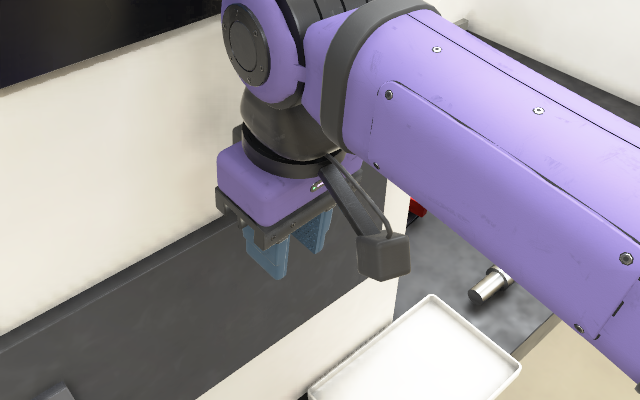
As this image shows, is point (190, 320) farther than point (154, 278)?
Yes

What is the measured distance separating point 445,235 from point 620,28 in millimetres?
705

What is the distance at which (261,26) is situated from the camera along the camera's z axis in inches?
10.96

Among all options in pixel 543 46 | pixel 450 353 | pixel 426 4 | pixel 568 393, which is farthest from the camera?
pixel 568 393

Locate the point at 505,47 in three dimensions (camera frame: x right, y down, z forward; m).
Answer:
(0.516, -0.424, 1.583)

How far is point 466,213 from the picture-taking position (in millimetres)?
228

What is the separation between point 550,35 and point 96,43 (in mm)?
1385

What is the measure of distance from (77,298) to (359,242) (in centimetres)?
24.1

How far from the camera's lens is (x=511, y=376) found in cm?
82.4

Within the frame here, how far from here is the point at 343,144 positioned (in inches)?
11.06

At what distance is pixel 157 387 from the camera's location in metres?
0.55

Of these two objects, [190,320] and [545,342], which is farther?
[545,342]

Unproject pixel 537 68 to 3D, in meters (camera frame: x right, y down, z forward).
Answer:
(0.573, -0.347, 1.499)

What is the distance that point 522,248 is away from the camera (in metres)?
0.21

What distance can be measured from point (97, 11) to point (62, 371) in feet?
0.95

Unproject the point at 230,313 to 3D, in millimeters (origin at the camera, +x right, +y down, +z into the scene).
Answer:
(-89, 113, 567)

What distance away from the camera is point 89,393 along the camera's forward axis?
49.0 centimetres

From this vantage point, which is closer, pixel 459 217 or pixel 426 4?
pixel 459 217

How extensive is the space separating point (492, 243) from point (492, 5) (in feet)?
4.91

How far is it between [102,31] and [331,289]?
1.415 feet

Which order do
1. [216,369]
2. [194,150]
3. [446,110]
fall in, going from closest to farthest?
[446,110]
[194,150]
[216,369]

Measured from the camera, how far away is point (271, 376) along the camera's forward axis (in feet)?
2.39

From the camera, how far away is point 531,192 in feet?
0.65
